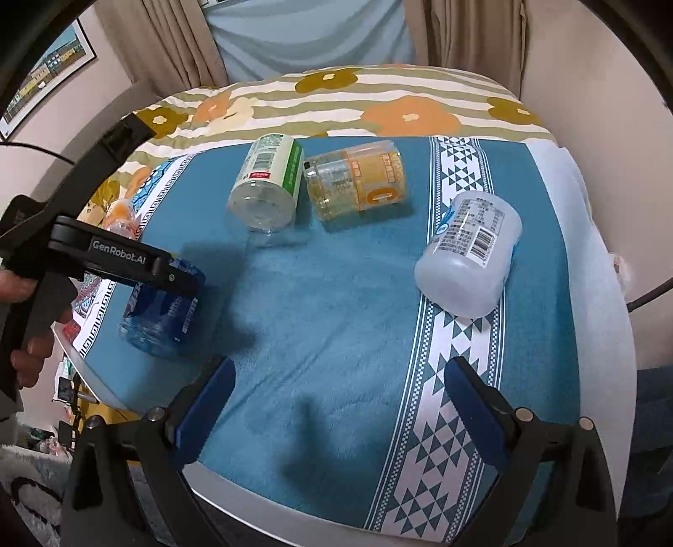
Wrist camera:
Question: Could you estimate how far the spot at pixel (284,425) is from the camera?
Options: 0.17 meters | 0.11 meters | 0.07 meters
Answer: 0.17 meters

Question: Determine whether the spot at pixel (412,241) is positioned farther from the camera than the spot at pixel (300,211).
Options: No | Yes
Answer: No

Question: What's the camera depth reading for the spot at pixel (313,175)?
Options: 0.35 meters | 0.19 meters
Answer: 0.19 meters

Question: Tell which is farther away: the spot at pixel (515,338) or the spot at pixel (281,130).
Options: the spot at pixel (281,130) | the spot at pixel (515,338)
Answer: the spot at pixel (281,130)

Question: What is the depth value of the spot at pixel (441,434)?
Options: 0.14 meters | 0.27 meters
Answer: 0.14 meters

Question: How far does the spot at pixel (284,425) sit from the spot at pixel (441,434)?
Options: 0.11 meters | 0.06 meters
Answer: 0.11 meters

